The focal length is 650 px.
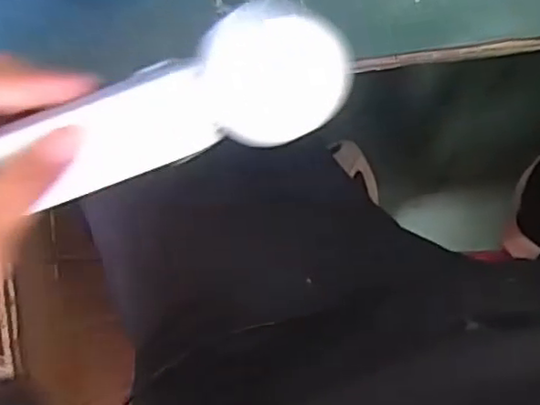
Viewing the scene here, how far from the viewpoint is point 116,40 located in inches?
14.23

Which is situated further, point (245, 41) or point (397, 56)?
point (397, 56)

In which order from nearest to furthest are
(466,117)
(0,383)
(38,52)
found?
(0,383), (38,52), (466,117)

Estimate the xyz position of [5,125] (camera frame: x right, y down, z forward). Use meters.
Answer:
(-0.121, -0.035, 0.308)

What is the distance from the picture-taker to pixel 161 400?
17.07 inches

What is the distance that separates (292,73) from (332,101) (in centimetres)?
2.3

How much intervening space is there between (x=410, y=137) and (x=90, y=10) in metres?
0.775

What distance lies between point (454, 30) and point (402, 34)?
2.8 centimetres

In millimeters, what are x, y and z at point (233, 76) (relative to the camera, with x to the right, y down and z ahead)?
(-17, -58, 300)

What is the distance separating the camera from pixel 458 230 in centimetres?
102.0

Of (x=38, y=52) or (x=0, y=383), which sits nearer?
(x=0, y=383)

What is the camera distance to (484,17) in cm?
33.5

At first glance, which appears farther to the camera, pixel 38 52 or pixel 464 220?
pixel 464 220

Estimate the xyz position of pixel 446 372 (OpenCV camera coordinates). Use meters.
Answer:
(0.084, 0.081, 0.305)

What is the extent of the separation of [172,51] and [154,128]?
0.221ft

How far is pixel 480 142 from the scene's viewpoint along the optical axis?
3.342 ft

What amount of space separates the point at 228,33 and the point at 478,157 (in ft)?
2.628

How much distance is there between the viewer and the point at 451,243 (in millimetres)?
1003

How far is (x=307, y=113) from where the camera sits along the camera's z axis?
0.308 m

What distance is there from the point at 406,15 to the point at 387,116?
73.8cm

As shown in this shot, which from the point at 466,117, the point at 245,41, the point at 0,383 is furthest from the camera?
the point at 466,117

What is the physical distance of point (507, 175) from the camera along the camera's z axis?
1042 mm

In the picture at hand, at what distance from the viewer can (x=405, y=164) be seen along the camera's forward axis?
1077 millimetres
